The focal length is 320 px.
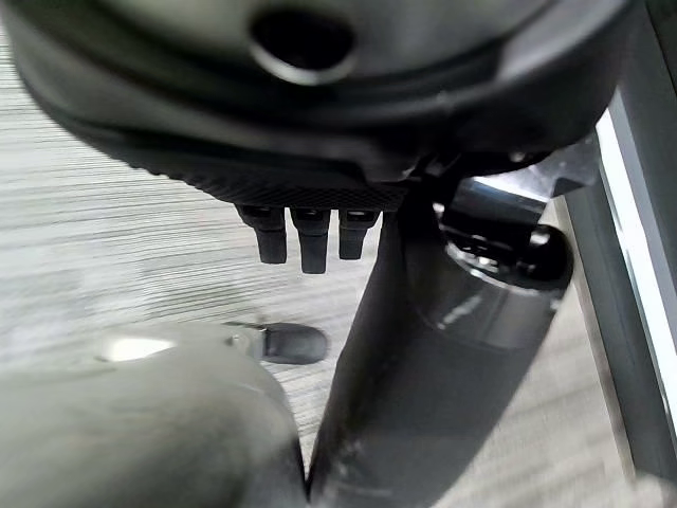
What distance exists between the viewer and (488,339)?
6.4 cm

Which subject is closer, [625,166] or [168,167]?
[168,167]

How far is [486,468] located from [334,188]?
30.44 inches

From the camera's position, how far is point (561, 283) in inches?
2.48

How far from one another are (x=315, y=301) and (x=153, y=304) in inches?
10.69

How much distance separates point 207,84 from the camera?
4.9cm

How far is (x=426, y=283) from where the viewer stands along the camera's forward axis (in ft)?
0.212

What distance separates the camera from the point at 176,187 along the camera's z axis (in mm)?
571

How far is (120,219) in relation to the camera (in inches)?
21.59

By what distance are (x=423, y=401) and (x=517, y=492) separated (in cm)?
81.0

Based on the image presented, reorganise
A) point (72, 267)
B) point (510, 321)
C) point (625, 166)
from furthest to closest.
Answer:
point (625, 166)
point (72, 267)
point (510, 321)

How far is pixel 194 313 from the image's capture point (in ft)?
1.807

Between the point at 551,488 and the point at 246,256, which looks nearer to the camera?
the point at 246,256

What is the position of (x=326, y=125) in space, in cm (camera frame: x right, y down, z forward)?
(-0.5, -2.3, 5.3)

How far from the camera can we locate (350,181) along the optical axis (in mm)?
69

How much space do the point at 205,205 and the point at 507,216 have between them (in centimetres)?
60.3

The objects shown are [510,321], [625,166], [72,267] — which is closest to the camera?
[510,321]

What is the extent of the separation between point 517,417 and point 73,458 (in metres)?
0.772

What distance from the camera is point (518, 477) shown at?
2.219 feet

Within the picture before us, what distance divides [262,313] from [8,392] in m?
0.417

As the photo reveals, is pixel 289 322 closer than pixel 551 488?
Yes

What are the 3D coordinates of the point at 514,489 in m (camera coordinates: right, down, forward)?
(0.335, 0.462, 0.669)

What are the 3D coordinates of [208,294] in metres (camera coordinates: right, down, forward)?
(-0.253, 0.048, 0.562)
